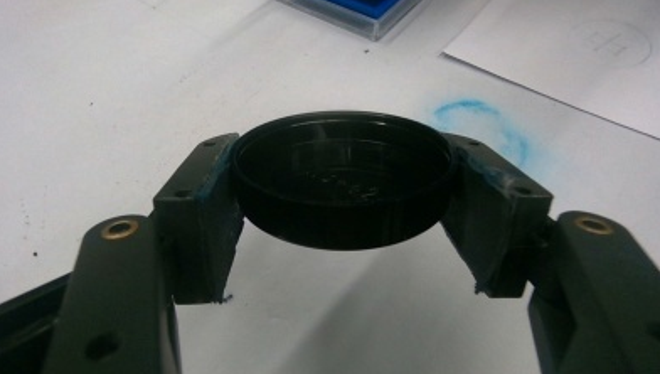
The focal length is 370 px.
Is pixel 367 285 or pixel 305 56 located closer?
pixel 367 285

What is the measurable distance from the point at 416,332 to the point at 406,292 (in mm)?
15

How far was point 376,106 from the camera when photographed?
192 mm

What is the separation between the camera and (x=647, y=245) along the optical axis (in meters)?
0.143

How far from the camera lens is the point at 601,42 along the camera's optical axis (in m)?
0.200

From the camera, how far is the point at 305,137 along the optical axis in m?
0.100

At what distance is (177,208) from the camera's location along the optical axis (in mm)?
69

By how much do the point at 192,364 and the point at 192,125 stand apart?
0.120 metres

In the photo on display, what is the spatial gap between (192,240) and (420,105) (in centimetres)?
14.9

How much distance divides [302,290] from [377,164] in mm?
69

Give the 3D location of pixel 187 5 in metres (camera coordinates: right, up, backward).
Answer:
(-0.103, 0.131, -0.259)

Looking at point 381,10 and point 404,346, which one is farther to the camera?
point 381,10

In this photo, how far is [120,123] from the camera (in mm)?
203

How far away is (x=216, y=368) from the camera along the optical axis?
133 mm

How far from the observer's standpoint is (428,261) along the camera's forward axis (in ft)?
0.482

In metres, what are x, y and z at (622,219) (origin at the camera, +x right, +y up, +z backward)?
(0.117, -0.013, -0.149)

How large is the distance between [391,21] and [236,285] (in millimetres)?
174

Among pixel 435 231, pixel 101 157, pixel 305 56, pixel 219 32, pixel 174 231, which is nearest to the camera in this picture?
pixel 174 231

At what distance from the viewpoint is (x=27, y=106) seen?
0.219 metres

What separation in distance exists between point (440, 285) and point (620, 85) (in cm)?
14.1

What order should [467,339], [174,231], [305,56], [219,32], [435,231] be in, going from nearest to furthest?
[174,231] < [467,339] < [435,231] < [305,56] < [219,32]

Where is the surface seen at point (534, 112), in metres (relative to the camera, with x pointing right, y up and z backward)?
(0.100, 0.037, -0.180)

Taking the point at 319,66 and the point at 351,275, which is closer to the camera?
the point at 351,275
